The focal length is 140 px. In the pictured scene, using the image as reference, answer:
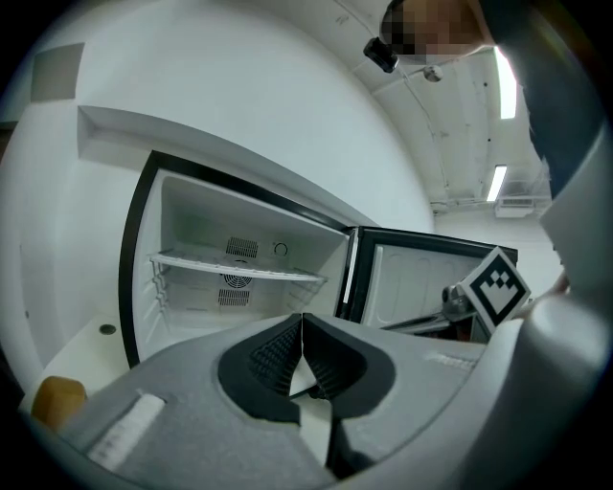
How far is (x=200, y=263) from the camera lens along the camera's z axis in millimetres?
215

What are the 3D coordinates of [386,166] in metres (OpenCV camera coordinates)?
(0.730, -0.701, 1.110)

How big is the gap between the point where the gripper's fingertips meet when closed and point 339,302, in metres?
0.238

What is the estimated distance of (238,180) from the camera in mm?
186

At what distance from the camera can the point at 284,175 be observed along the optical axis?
0.580 metres

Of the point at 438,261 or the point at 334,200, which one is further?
the point at 334,200

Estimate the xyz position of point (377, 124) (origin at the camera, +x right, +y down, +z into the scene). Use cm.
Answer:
(70.4, -115.6, 108.0)

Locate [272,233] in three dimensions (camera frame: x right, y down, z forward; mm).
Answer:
(-102, -33, 443)

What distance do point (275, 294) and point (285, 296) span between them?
0.037 metres

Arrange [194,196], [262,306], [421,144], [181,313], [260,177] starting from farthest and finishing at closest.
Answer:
[421,144], [260,177], [262,306], [181,313], [194,196]

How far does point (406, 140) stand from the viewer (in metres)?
1.606

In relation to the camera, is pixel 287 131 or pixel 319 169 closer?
pixel 287 131

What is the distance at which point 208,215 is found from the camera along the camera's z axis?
0.313 metres

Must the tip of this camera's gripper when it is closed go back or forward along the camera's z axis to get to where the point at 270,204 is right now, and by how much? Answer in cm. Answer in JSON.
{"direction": "forward", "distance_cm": 11.0}

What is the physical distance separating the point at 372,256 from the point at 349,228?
0.088 m

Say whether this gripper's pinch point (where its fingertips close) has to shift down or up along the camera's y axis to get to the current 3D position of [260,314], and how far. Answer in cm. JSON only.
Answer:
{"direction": "down", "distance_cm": 17.8}

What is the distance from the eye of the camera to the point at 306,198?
763 mm

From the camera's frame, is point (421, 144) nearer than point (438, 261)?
No

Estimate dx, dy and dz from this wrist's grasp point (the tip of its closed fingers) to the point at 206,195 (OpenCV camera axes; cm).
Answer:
(-15.7, -12.6, 7.8)

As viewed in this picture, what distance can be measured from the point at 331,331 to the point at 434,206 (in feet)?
14.499

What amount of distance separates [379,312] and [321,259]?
192 mm

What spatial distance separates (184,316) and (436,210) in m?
4.823

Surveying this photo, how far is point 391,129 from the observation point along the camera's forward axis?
4.300 ft

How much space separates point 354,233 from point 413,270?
6.10 inches

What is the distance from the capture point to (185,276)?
0.303 metres

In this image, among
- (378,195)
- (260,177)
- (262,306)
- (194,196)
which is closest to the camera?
(194,196)

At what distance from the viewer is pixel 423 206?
84.98 inches
